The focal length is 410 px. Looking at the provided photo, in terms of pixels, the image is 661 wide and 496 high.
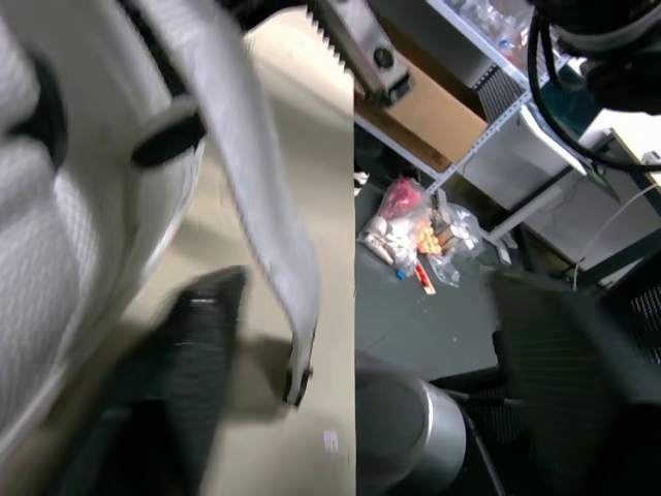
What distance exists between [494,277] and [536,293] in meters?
0.019

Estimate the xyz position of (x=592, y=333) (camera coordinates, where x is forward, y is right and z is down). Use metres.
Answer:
(0.068, 0.044, 0.015)

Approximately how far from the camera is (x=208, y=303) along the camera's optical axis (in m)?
0.075

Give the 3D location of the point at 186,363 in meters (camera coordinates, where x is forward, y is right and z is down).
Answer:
(0.064, -0.023, 0.018)

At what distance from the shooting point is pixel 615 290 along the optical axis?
0.414 metres

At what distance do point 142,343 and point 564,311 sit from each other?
75 mm

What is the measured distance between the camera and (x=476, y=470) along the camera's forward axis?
0.300 m

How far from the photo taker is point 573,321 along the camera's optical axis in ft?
0.231

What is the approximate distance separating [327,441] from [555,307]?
79 mm

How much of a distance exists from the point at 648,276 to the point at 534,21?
0.928 feet

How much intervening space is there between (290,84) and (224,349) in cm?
25.0

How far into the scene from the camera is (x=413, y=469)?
0.943 ft

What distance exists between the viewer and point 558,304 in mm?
76

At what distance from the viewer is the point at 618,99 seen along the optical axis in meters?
0.250

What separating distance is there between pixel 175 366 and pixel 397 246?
135.7cm

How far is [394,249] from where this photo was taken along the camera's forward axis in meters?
1.381

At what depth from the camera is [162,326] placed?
0.230ft

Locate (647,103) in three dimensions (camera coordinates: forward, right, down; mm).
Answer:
(239, 191, -87)
